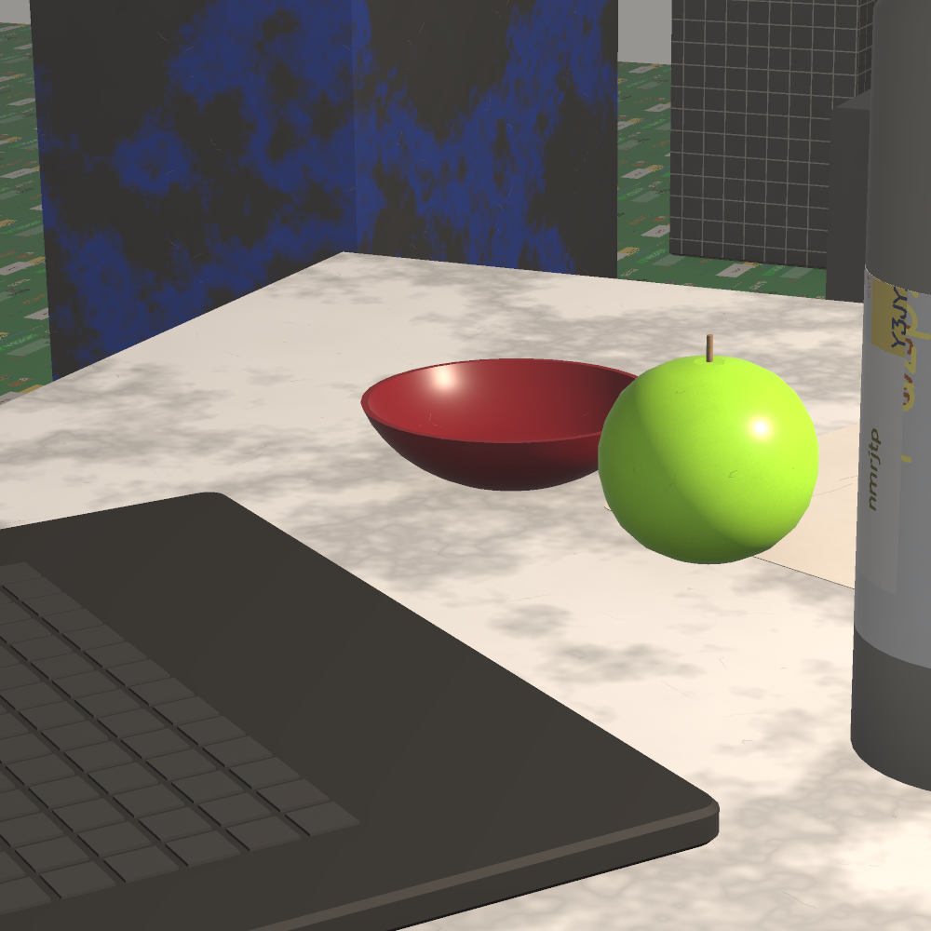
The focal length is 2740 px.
<question>the depth at the bowl @ (x=498, y=415)?</question>
<answer>119.0 centimetres</answer>
<question>What depth would a depth sensor at the camera report for the spot at pixel (x=151, y=813)?</question>
<answer>80.2 centimetres</answer>
<question>The spot at pixel (x=844, y=919) or the spot at pixel (x=547, y=472), which one's closer?</question>
<answer>The spot at pixel (x=844, y=919)</answer>
<question>How far is the spot at pixel (x=433, y=347) from where the picture was taken?</question>
<answer>134.0 centimetres</answer>
<question>How far is the spot at pixel (x=589, y=425) from where the picture was taken?</question>
<answer>117.5 centimetres</answer>
<question>Estimate the distance between the camera and the spot at pixel (x=447, y=53).</question>
<answer>252.2 centimetres</answer>
<question>Need depth of the spot at pixel (x=291, y=154) from the camera.</question>
<answer>240.9 centimetres</answer>
